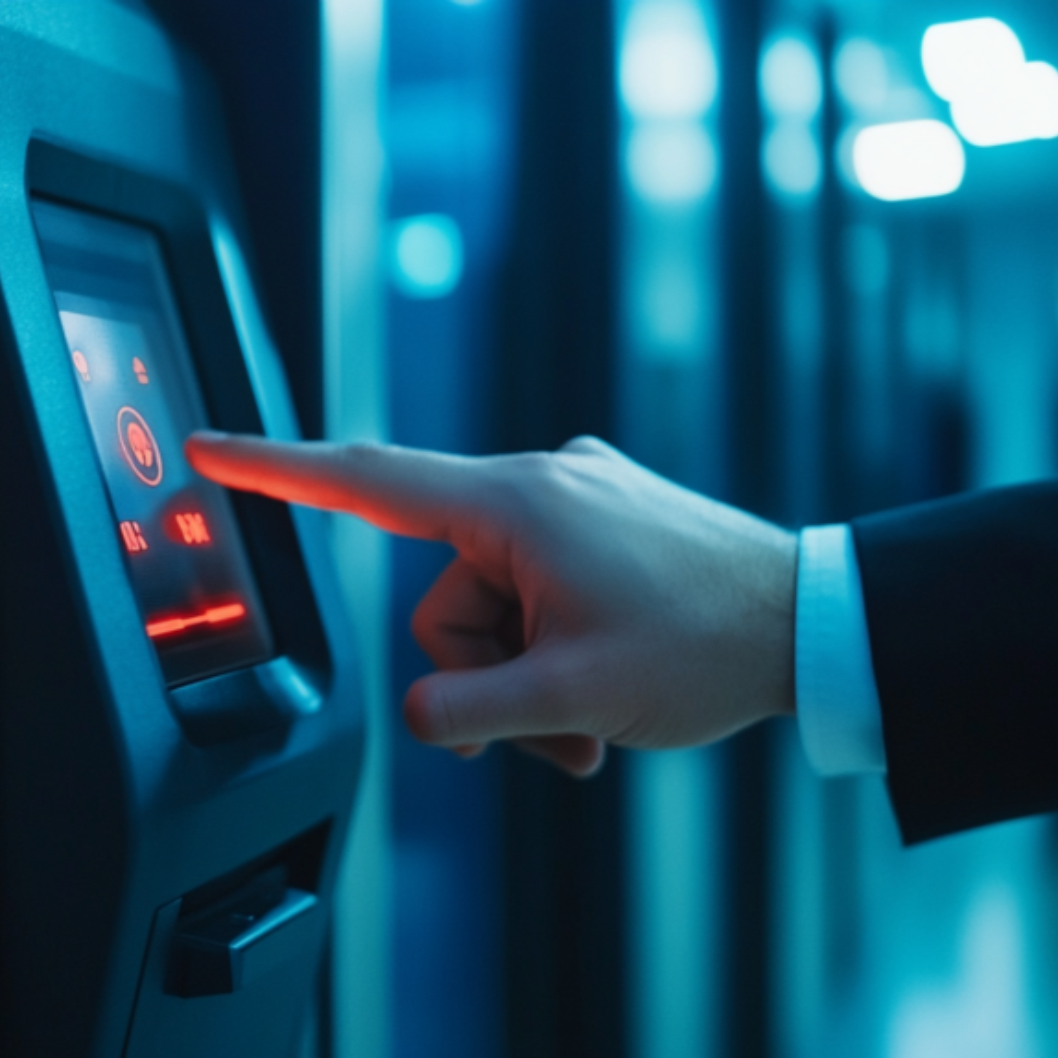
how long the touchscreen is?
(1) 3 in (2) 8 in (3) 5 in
3
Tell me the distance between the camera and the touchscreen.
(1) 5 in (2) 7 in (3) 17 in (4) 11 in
3
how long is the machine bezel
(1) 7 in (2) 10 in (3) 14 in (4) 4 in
1
